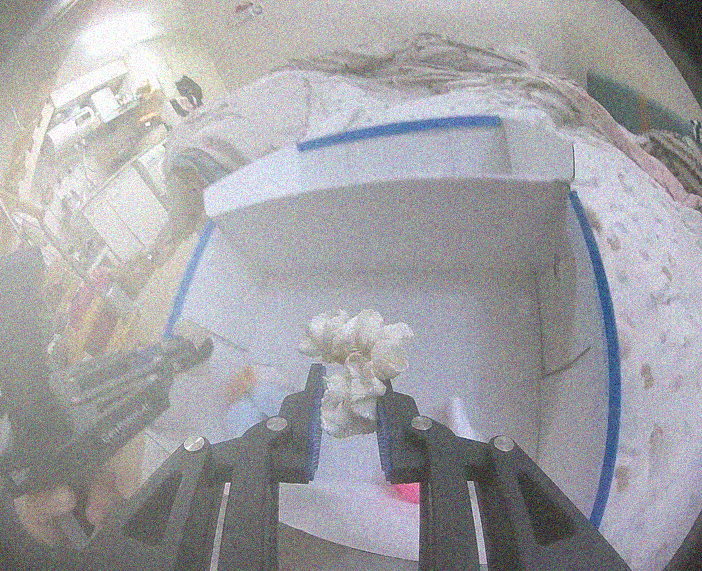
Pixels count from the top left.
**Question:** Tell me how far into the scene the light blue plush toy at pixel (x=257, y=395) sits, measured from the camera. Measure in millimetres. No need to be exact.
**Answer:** 234 mm from the camera.

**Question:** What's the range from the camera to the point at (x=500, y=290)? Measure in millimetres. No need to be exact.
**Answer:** Looks like 238 mm.

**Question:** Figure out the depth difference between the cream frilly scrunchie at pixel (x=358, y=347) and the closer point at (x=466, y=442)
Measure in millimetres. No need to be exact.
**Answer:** By about 42 mm.

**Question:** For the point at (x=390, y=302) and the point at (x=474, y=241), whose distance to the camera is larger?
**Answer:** Probably the point at (x=390, y=302).

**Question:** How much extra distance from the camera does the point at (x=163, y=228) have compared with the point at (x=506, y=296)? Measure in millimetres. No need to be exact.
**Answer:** My estimate is 1954 mm.

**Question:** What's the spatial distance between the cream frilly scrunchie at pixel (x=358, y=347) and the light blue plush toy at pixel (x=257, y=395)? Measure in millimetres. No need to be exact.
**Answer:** It's about 167 mm.

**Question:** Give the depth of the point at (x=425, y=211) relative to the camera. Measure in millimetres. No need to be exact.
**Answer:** Somewhere near 199 mm.

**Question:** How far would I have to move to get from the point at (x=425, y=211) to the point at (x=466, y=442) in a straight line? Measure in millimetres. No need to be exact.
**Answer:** Looks like 176 mm.

